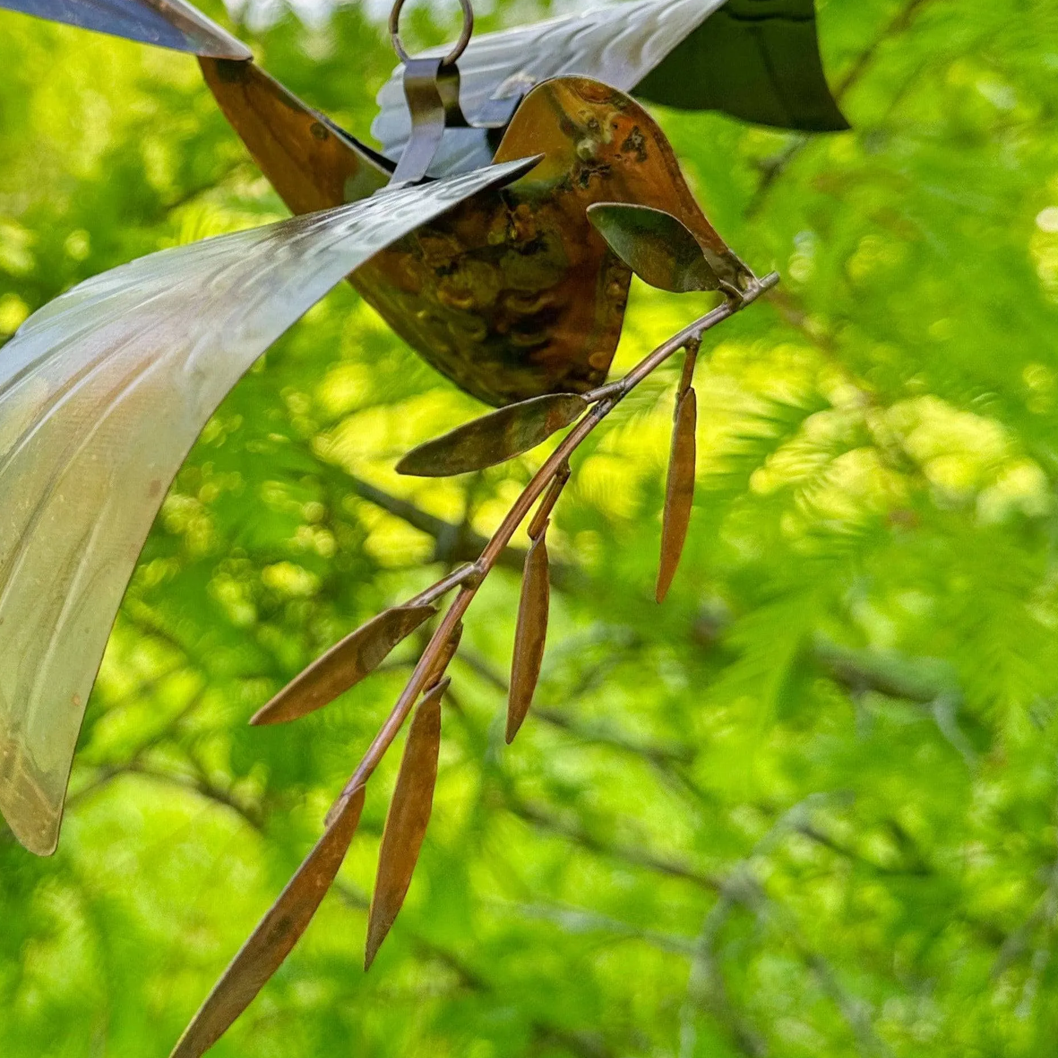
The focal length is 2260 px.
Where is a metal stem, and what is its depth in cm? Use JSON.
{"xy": [517, 517], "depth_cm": 38.4}
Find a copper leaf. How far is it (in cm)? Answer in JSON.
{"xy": [268, 943], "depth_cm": 35.7}
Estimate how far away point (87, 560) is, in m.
0.337
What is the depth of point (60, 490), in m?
0.345
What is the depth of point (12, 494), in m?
0.353
